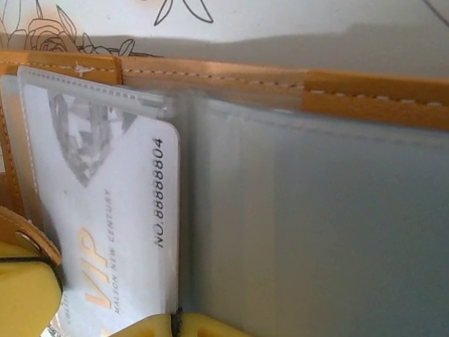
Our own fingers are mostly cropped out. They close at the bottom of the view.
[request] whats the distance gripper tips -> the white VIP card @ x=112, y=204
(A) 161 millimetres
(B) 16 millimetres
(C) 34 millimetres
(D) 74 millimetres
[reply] C
